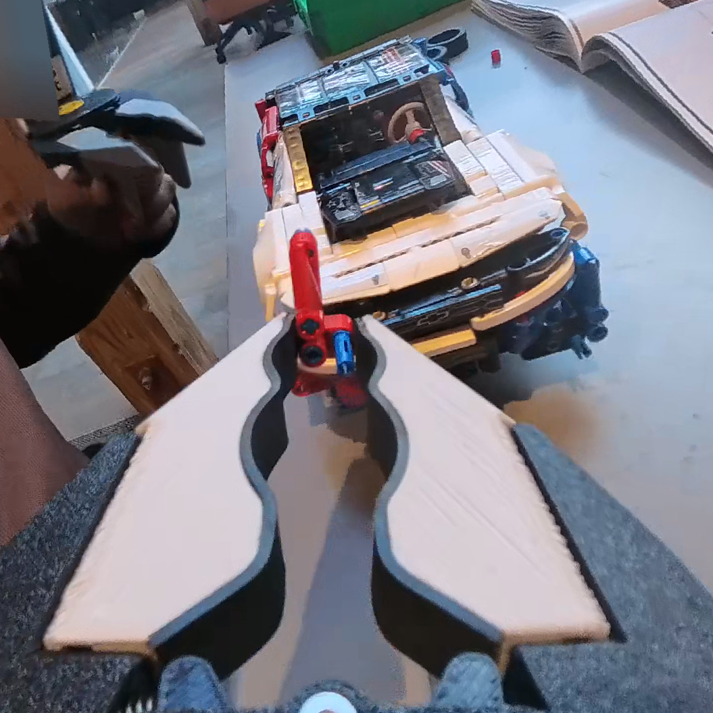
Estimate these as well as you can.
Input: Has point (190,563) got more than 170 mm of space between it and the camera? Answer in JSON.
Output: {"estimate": false}
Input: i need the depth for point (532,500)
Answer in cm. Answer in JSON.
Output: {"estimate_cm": 8}
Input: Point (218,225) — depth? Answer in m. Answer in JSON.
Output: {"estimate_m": 2.10}
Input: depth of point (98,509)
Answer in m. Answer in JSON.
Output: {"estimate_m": 0.08}
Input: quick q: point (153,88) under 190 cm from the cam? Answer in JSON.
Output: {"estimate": false}
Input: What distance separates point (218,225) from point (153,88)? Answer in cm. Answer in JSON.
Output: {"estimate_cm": 283}
